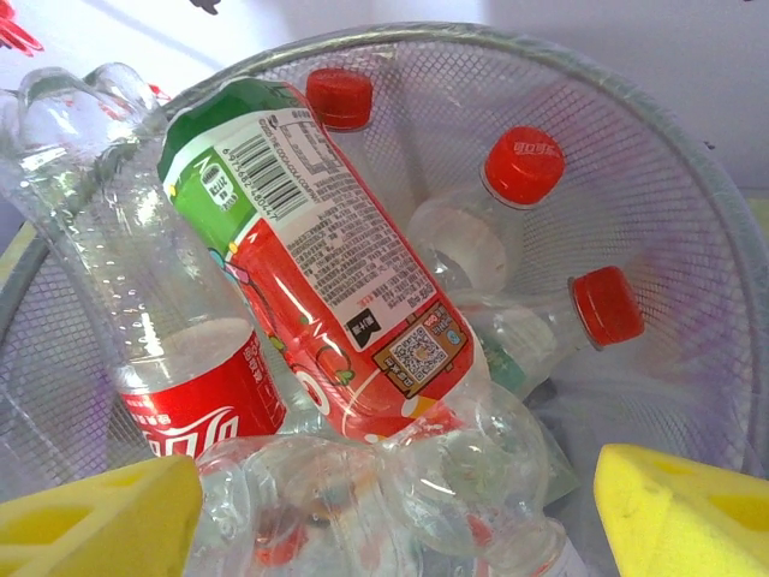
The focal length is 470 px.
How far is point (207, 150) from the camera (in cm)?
15.0
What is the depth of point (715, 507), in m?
0.067
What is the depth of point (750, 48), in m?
0.338
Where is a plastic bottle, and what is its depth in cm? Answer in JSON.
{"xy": [340, 293], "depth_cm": 14.4}
